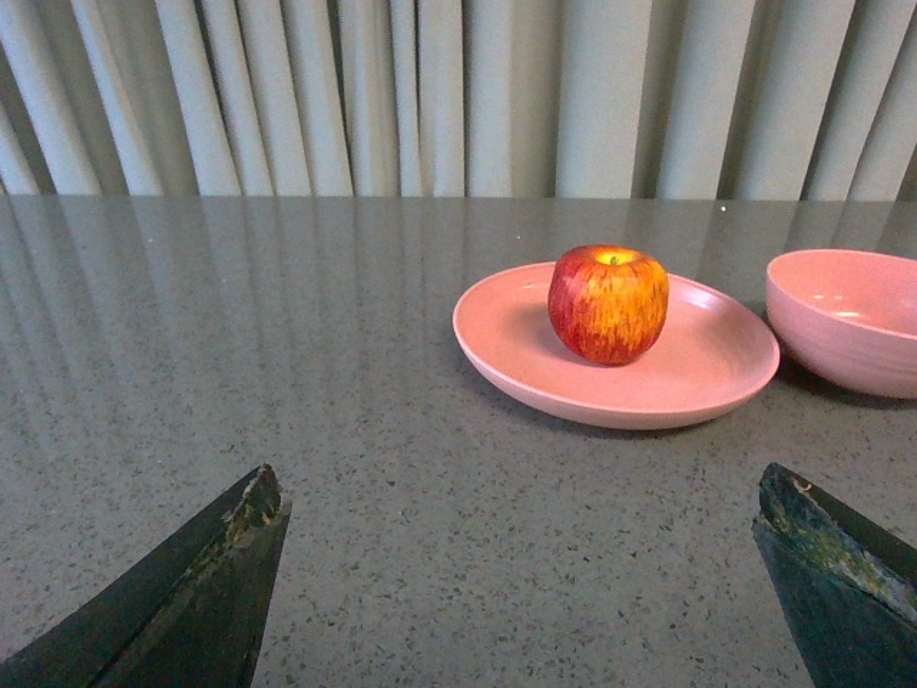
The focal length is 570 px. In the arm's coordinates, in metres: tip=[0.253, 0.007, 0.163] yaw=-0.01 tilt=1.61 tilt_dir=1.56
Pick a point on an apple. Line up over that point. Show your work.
Apple: at (608, 301)
Where the gripper would land: below the picture
Offset right in the picture: about 0.077 m
Offset up in the picture: about 0.214 m
Picture right, in the arm's axes = (cos(yaw), sin(yaw)) = (cos(-0.01), sin(-0.01)) = (1.000, -0.010)
Picture up, in the arm's axes = (-sin(yaw), cos(yaw)) = (0.010, 1.000)
Move = offset right * picture right + offset up * picture up = 0.077 * (1.000, -0.010) + 0.214 * (0.010, 1.000) = (0.079, 0.213) m
Goal = tip + move = (0.253, 0.007) + (0.079, 0.213) = (0.332, 0.220) m
Distance to move = sqrt(0.079^2 + 0.213^2) = 0.227 m
Already lined up (within 0.02 m)? 0.227 >= 0.02, so no
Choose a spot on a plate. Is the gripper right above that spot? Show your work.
Plate: at (530, 360)
Where the gripper would land: below the picture
Offset right in the picture: about 0.040 m
Offset up in the picture: about 0.234 m
Picture right, in the arm's axes = (cos(yaw), sin(yaw)) = (cos(-0.01), sin(-0.01)) = (1.000, -0.010)
Picture up, in the arm's axes = (-sin(yaw), cos(yaw)) = (0.010, 1.000)
Move = offset right * picture right + offset up * picture up = 0.040 * (1.000, -0.010) + 0.234 * (0.010, 1.000) = (0.042, 0.234) m
Goal = tip + move = (0.253, 0.007) + (0.042, 0.234) = (0.295, 0.241) m
Distance to move = sqrt(0.042^2 + 0.234^2) = 0.238 m
Lined up (within 0.02 m)? 0.238 >= 0.02, so no
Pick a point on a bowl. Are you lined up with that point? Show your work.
Bowl: at (846, 336)
Where the gripper would land: below the picture
Offset right in the picture: about 0.197 m
Offset up in the picture: about 0.186 m
Picture right, in the arm's axes = (cos(yaw), sin(yaw)) = (cos(-0.01), sin(-0.01)) = (1.000, -0.010)
Picture up, in the arm's axes = (-sin(yaw), cos(yaw)) = (0.010, 1.000)
Move = offset right * picture right + offset up * picture up = 0.197 * (1.000, -0.010) + 0.186 * (0.010, 1.000) = (0.199, 0.184) m
Goal = tip + move = (0.253, 0.007) + (0.199, 0.184) = (0.452, 0.191) m
Distance to move = sqrt(0.199^2 + 0.184^2) = 0.271 m
Lined up (within 0.02 m)? 0.271 >= 0.02, so no
